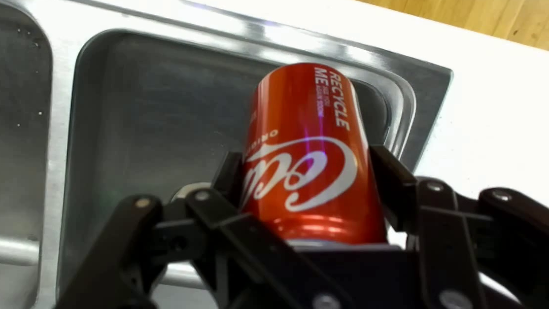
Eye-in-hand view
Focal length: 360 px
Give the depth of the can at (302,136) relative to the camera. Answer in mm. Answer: About 141 mm from the camera.
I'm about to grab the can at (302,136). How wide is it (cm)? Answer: That'd be about 5.1 cm.
